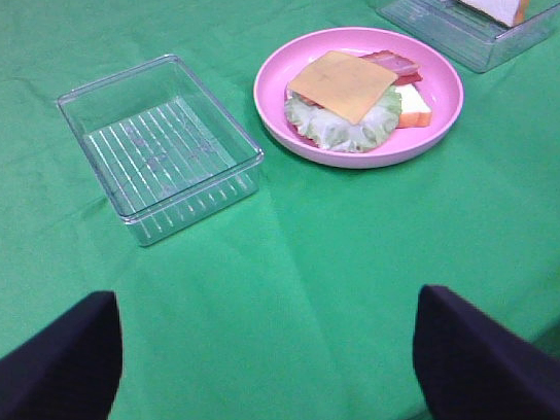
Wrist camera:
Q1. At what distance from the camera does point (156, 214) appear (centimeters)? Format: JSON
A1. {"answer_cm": 42.1}

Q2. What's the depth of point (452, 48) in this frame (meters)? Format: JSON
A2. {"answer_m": 0.590}

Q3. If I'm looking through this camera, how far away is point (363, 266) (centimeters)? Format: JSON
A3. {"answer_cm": 42.0}

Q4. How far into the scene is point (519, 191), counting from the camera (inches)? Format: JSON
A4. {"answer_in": 18.3}

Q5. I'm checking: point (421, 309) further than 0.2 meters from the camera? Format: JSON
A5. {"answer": false}

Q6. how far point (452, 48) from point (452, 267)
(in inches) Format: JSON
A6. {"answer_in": 11.6}

